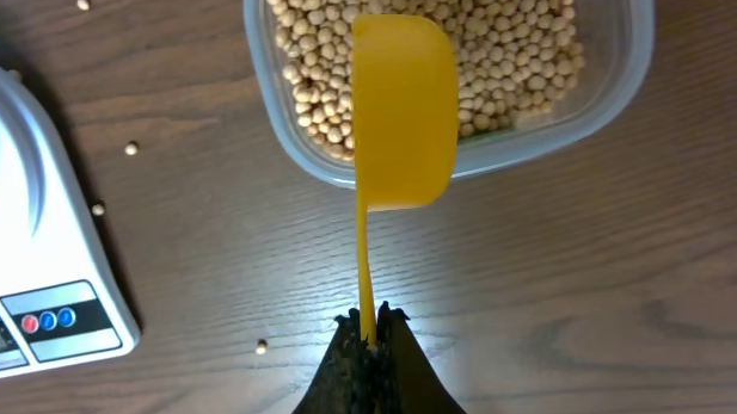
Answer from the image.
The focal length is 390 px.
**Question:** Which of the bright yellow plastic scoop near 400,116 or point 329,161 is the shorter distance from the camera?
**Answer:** The bright yellow plastic scoop near 400,116.

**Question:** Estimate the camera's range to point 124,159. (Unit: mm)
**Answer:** 248 millimeters.

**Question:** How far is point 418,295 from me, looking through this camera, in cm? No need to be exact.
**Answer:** 26 centimeters.

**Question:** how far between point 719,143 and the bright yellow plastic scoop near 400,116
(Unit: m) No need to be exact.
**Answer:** 0.24 meters.

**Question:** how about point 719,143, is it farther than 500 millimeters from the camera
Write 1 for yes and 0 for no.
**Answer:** 0

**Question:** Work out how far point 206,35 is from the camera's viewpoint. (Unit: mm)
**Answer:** 230 millimeters.

